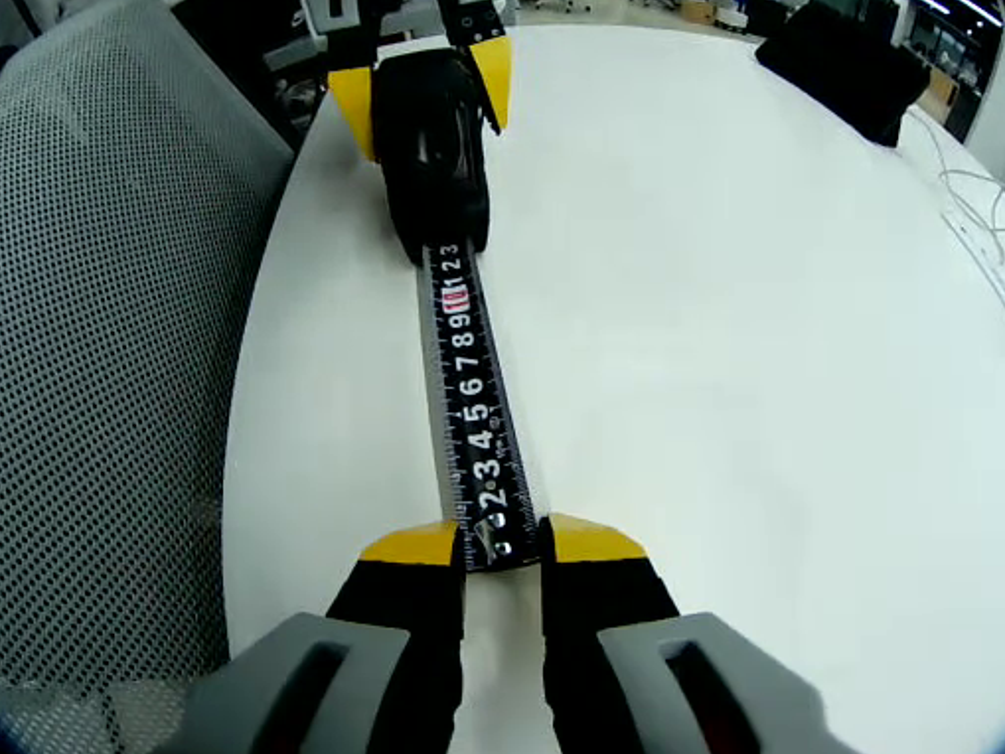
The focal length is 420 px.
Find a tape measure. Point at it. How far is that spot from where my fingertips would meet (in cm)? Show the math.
Where the fingertips would meet: pixel (503, 516), depth ≈ 12.5 cm
Tape measure: pixel (490, 502), depth ≈ 12.1 cm
Forward = object depth - fingertip depth = 12.1 - 12.5 = -0.4 cm
Right of the fingertips ≈ -0.4 cm
Down from the fingertips ≈ -0.7 cm
Distance = sqrt(forward^2 + right^2 + down^2) = sqrt((-0.4)^2 + (-0.4)^2 + (-0.7)^2) = 0.9 cm
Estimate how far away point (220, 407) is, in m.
0.178
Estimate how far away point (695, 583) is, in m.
0.106
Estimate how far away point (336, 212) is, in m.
0.227
